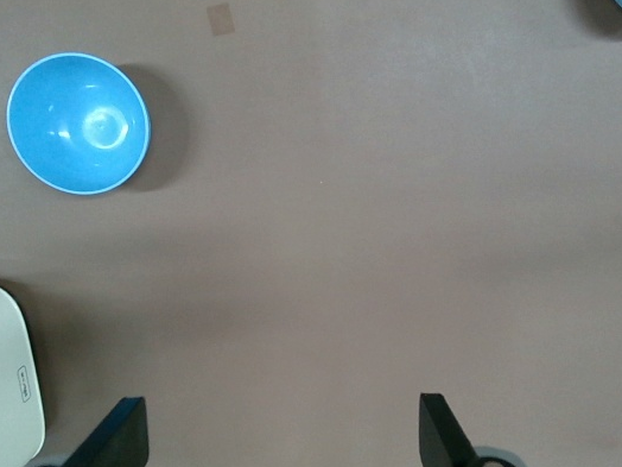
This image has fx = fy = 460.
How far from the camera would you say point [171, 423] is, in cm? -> 57.4 cm
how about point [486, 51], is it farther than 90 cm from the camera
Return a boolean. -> False
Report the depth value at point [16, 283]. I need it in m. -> 0.530 m
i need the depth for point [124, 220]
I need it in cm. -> 51.9 cm
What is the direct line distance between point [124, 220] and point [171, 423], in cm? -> 26.0 cm
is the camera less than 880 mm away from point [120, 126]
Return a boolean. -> True
